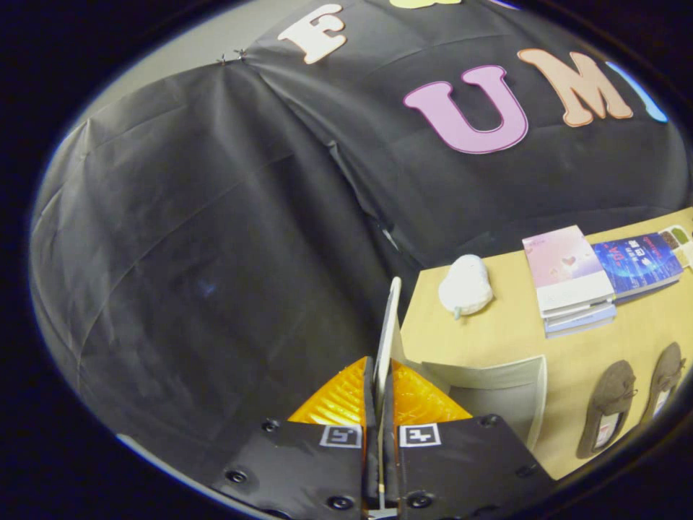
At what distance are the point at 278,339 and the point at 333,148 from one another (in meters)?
0.690

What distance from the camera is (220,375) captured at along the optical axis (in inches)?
16.69

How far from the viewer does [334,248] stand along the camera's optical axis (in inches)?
28.27

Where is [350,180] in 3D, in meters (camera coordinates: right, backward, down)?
(0.006, -0.776, -0.312)

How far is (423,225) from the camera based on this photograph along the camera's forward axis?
816 mm

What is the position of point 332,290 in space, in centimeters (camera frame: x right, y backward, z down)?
(-4.1, -66.2, 9.8)

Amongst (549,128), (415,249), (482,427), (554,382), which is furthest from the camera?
(415,249)

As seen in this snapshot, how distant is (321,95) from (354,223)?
20.77 inches

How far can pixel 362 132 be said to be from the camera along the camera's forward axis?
26.03 inches

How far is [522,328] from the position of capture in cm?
39.3

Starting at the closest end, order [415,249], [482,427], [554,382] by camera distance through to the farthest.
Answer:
[482,427], [554,382], [415,249]

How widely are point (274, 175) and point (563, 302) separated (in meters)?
0.763

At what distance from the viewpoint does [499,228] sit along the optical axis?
0.690 m

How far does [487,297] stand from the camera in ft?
1.581

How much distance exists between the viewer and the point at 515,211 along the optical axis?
61.9 cm

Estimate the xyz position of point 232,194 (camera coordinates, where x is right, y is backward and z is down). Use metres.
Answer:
(-0.292, -0.531, -0.188)

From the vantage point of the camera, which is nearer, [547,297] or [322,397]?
[322,397]

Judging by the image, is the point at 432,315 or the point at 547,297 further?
the point at 432,315

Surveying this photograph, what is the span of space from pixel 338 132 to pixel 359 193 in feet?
0.860

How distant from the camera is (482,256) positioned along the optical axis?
789 mm

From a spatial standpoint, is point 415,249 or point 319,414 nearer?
point 319,414

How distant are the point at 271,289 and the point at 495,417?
55.8 cm

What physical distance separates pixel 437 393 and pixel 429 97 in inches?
29.38
